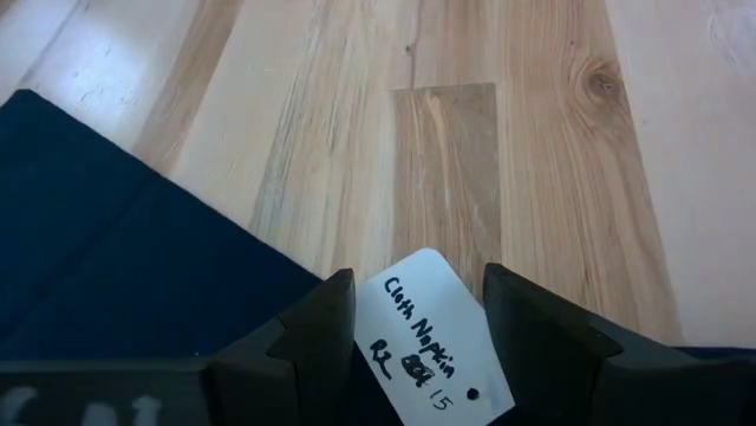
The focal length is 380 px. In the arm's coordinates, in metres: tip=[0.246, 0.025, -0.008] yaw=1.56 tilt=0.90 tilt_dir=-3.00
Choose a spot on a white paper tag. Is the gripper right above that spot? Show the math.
White paper tag: at (421, 323)
Going straight down, the gripper lands at: (418, 287)
Offset right in the picture ~ 0.000 m
Offset up in the picture ~ -0.011 m
Picture right, in the arm's axes = (cos(yaw), sin(yaw)) = (cos(1.56), sin(1.56)) = (0.011, 1.000)
Picture up, in the arm's axes = (-sin(yaw), cos(yaw)) = (-1.000, 0.011)
Move = offset right * picture right + offset up * picture up = 0.000 * (0.011, 1.000) + (-0.011) * (-1.000, 0.011) = (0.011, 0.000) m
New position = tip + move = (0.246, 0.025) + (0.011, 0.000) = (0.257, 0.025) m
Distance to move = sqrt(0.011**2 + 0.000**2) = 0.011 m
Lined up (within 0.02 m)? 0.011 < 0.02, so yes
